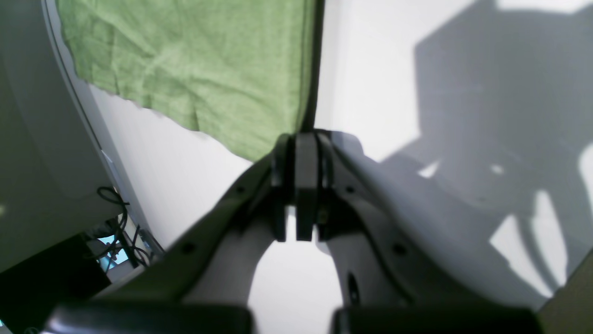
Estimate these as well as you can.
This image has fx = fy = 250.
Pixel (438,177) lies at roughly 8.3 cm from the camera.
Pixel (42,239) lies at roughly 61.9 cm from the camera.
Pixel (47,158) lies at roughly 56.5 cm from the camera.
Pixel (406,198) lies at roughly 9.5 cm from the camera.
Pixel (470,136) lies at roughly 7.2 cm from the camera.
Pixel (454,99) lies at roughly 7.1 cm from the camera.
